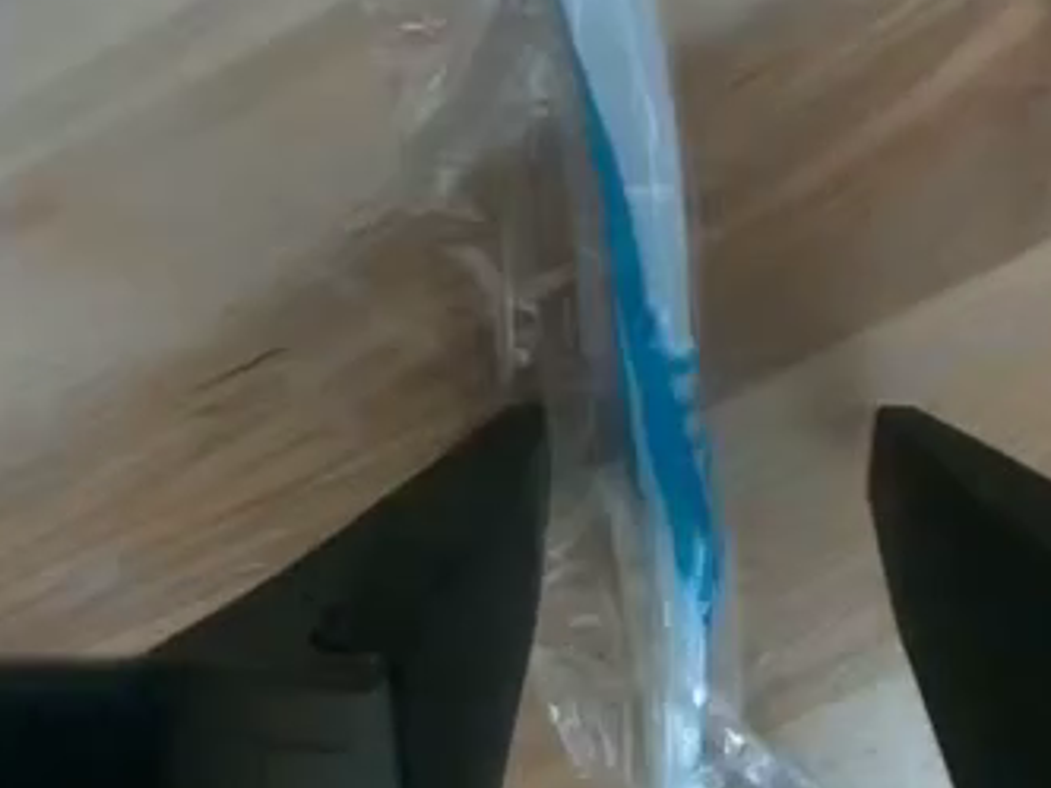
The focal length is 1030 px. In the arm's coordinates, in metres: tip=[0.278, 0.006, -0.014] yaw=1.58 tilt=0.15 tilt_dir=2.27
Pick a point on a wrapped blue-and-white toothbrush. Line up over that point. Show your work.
Wrapped blue-and-white toothbrush: at (622, 261)
Where the gripper would land: (720, 437)
Error right in the picture ≈ -0.011 m
Error up in the picture ≈ 0.021 m
Picture right, in the arm's axes = (cos(yaw), sin(yaw)) = (cos(1.58), sin(1.58)) = (-0.009, 1.000)
Picture up, in the arm's axes = (-sin(yaw), cos(yaw)) = (-1.000, -0.009)
Move = error right × picture right + error up × picture up = -0.011 × (-0.009, 1.000) + 0.021 × (-1.000, -0.009) = (-0.021, -0.011) m
Goal = tip + move = (0.278, 0.006) + (-0.021, -0.011) = (0.257, -0.005) m
Distance to move = √((-0.021)² + (-0.011)²) = 0.024 m
Lined up to begin with (within 0.02 m)? 0.024 ≥ 0.02, so no
